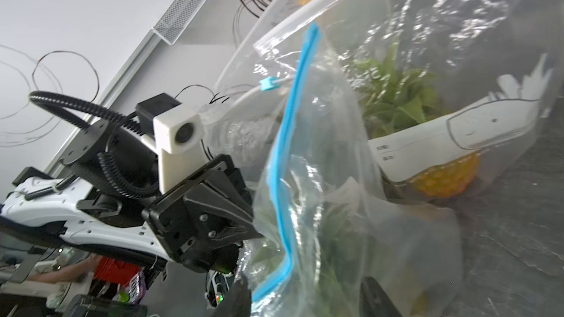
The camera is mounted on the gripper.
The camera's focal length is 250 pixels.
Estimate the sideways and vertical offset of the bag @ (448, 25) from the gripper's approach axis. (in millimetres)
It's 108 mm to the right and 82 mm up in the gripper's frame.

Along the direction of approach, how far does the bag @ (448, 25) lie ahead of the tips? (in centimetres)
Roughly 14.6 cm.

